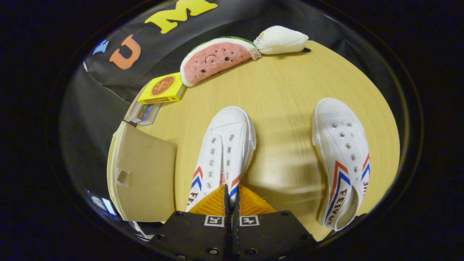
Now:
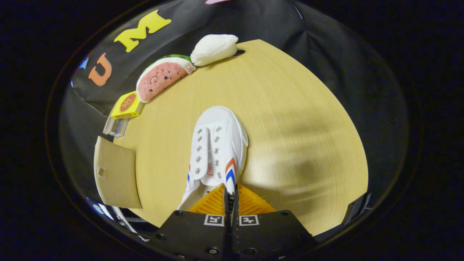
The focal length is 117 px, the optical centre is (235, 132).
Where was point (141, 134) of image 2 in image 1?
[188, 124]
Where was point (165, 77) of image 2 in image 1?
[226, 58]
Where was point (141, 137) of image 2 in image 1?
[187, 127]
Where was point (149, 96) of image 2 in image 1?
[198, 79]
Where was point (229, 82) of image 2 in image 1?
[316, 78]
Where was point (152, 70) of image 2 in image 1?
[209, 48]
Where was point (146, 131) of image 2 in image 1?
[198, 120]
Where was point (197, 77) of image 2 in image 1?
[267, 64]
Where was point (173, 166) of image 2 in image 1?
[271, 170]
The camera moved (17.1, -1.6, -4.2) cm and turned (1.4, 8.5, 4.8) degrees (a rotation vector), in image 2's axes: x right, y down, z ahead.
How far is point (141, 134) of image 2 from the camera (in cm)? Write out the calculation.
Match in image 1: (188, 124)
Lens distortion: too large to triangulate
Estimated depth: about 33.7 cm
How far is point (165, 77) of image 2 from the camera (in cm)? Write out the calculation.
Match in image 1: (226, 58)
Lens distortion: too large to triangulate
Estimated depth: about 33.6 cm
